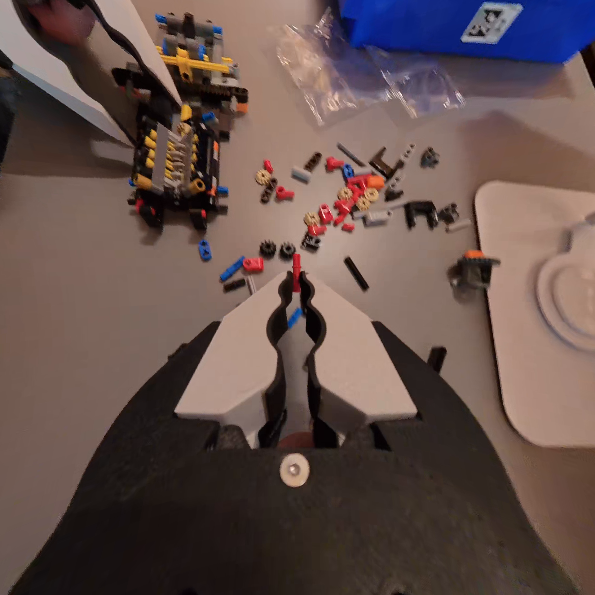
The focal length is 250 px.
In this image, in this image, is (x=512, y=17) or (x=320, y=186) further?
(x=512, y=17)

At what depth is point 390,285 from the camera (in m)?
0.204

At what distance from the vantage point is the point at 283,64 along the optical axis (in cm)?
23.2

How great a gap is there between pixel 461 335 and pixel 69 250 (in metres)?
0.304

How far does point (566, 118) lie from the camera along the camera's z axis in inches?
10.78

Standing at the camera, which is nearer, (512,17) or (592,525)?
(592,525)

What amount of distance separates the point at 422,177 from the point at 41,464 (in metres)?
0.353

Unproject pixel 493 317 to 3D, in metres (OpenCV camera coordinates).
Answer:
(0.160, 0.016, 0.204)

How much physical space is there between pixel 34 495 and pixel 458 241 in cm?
34.7

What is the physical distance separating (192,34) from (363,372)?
1.041ft

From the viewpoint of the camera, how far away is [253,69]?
24.0 cm

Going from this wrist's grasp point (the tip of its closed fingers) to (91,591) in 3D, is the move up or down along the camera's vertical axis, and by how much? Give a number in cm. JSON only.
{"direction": "down", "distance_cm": 5.7}

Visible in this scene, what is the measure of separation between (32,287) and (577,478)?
0.413 meters

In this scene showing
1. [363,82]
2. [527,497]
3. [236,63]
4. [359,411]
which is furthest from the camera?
[363,82]

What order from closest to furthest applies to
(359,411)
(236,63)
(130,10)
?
1. (359,411)
2. (130,10)
3. (236,63)

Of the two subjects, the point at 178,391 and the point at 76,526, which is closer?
the point at 76,526

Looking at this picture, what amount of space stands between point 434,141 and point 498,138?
7.3cm

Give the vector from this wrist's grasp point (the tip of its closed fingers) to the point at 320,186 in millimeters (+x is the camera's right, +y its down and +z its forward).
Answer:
(20, -82, 66)

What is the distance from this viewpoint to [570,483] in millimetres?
182

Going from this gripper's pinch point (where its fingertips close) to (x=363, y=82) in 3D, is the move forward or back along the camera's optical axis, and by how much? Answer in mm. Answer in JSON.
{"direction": "forward", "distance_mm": 97}

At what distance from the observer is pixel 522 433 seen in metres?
0.184

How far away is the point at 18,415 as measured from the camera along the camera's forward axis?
15.4cm

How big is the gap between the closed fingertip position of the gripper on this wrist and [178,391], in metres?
0.099

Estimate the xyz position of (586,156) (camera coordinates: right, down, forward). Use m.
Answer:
(0.306, -0.149, 0.264)

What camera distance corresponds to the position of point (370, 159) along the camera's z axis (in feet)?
0.760

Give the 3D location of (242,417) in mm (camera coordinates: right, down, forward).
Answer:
(-14, 31, 65)

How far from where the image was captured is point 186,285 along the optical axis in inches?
7.28
